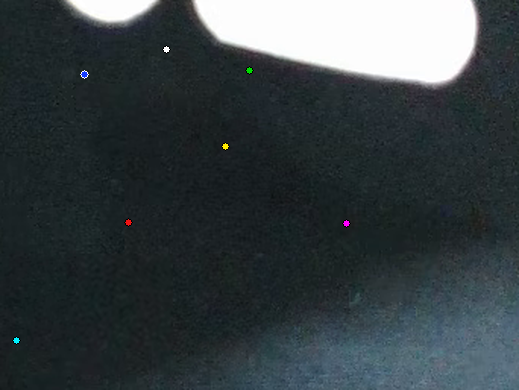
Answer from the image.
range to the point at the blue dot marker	0.11 m
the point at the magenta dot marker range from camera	0.13 m
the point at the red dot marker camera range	0.12 m
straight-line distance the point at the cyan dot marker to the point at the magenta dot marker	0.05 m
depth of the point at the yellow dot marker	0.12 m
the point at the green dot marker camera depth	0.12 m
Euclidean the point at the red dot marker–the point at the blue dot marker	0.02 m
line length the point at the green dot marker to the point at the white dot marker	0.01 m
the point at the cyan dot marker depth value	0.12 m
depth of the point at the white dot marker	0.12 m
